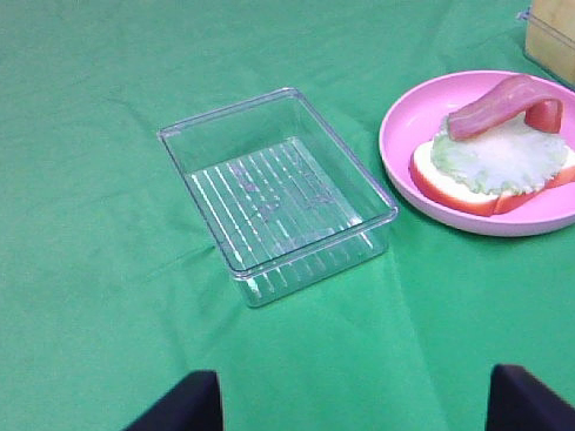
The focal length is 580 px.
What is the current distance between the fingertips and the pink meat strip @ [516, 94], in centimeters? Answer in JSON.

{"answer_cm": 44.6}

